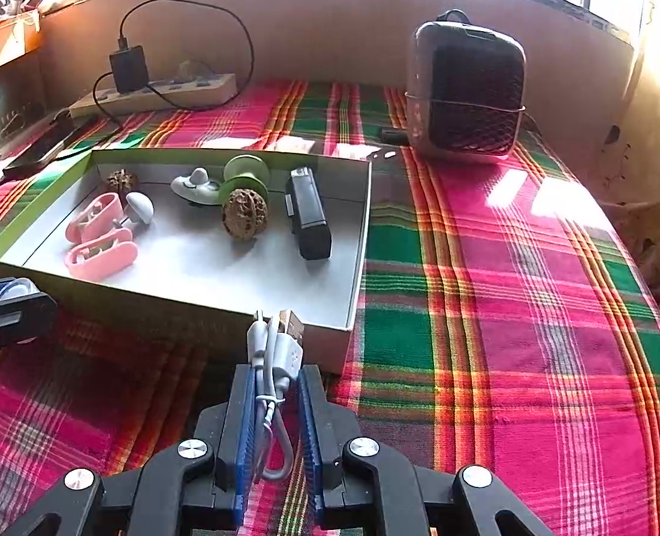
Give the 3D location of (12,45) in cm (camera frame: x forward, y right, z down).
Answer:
(33.5, -47.4, -36.8)

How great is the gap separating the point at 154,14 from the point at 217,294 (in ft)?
1.72

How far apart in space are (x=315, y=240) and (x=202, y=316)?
3.37 inches

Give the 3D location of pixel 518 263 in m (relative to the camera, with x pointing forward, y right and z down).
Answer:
(0.239, 0.136, -0.004)

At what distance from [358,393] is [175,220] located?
6.88 inches

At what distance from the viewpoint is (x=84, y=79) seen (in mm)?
494

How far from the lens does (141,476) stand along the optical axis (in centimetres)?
5.9

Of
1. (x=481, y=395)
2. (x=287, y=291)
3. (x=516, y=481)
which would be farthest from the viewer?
(x=287, y=291)

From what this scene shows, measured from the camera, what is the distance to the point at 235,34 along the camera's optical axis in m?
0.47

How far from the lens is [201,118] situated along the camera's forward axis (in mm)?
386

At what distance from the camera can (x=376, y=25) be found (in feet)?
1.49

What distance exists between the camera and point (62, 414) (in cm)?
13.8

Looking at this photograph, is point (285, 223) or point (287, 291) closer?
point (287, 291)

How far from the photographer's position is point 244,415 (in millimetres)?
86

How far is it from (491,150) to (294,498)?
32.7cm

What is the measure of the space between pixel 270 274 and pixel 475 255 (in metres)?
0.14

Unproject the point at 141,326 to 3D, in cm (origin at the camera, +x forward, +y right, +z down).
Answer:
(16.8, -9.5, 3.0)

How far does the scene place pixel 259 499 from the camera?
12.6 cm

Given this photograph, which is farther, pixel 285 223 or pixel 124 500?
pixel 285 223

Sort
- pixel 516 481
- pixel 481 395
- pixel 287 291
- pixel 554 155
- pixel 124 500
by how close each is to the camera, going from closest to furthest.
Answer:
pixel 124 500, pixel 516 481, pixel 481 395, pixel 287 291, pixel 554 155

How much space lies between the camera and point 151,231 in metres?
0.24

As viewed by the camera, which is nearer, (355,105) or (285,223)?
(285,223)

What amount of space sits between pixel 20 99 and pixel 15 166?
0.27 metres
